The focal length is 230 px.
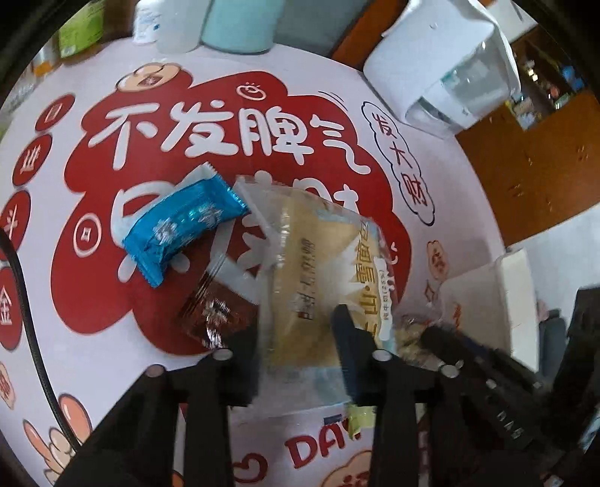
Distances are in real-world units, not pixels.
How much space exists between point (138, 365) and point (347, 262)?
0.14 m

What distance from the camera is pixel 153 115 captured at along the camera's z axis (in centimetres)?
14.9

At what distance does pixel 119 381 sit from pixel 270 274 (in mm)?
117

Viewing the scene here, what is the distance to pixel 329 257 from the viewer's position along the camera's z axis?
0.13 m

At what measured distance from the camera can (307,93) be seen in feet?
0.80

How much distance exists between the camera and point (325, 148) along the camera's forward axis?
21.8 cm

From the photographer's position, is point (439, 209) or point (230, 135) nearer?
point (230, 135)

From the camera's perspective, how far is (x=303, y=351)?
0.10m

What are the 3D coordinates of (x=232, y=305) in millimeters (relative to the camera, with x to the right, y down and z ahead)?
(-41, 32, 138)

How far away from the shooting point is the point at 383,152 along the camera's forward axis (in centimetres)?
26.6

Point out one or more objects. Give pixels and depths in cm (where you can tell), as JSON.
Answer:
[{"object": "large clear-wrapped yellow bread packet", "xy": [315, 269]}, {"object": "blue snack packet", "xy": [180, 229], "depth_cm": 11.9}]

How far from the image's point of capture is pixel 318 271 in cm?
12.3

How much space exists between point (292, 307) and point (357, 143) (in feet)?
0.73

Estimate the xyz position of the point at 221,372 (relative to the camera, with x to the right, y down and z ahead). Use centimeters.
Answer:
(-2.7, 4.1, 7.0)

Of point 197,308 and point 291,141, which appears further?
point 291,141

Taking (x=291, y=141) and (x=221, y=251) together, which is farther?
(x=291, y=141)

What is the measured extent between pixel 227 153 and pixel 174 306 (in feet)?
0.41

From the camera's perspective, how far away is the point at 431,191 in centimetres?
29.5
